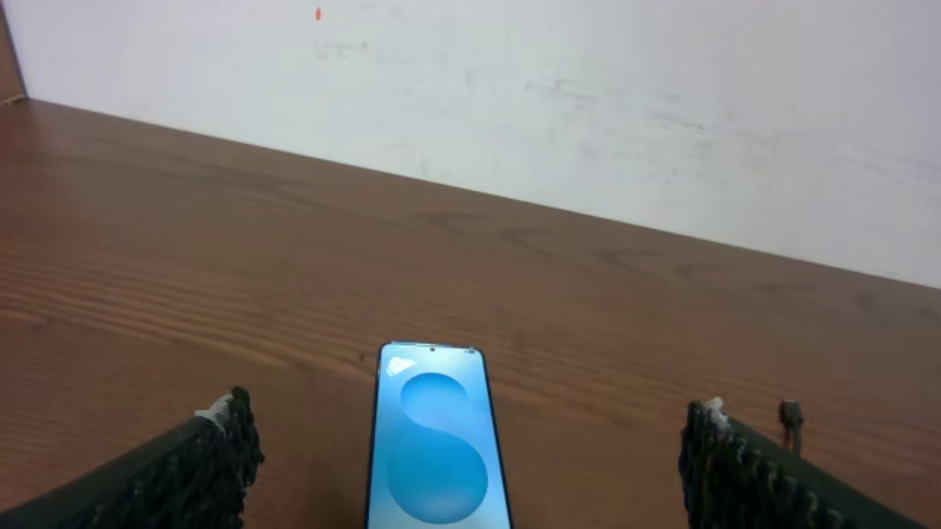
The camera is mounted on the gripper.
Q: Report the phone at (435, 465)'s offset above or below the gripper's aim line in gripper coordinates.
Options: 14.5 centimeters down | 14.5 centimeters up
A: 14.5 centimeters down
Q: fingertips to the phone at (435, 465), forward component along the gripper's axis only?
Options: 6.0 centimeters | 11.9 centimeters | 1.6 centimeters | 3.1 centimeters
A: 11.9 centimeters
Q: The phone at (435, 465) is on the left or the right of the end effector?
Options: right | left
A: left
